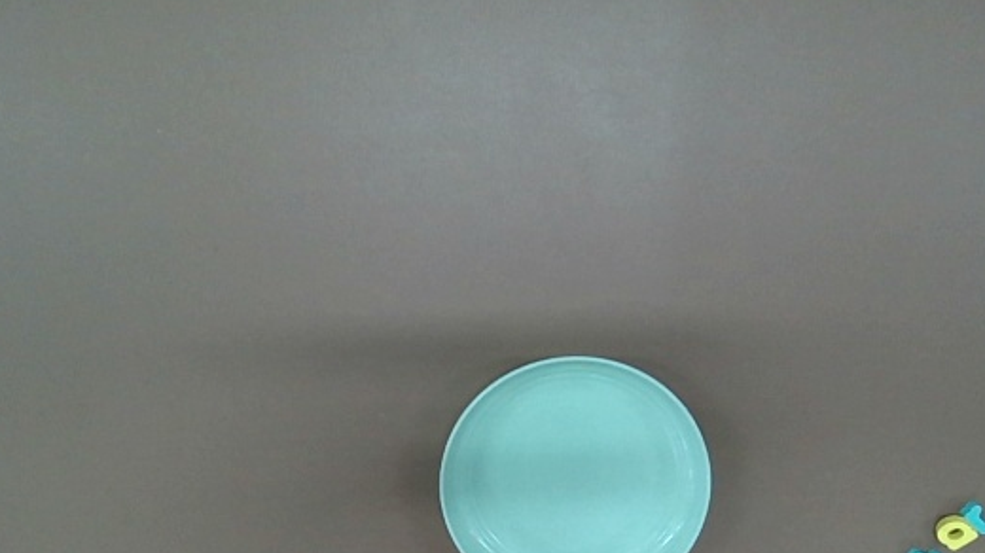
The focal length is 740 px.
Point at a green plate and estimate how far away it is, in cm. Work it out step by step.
Position in the image: (578, 463)
Opposite edges: (440, 482), (709, 482)
Apparent span = 709 - 440 = 269 px
Actual span ≈ 19.7 cm
Distance from the camera = focal length · actual span / apparent span = 740 · 19.7 / 269 = 54.2 cm
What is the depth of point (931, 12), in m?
0.481
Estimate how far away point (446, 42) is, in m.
0.487
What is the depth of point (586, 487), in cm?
55.9
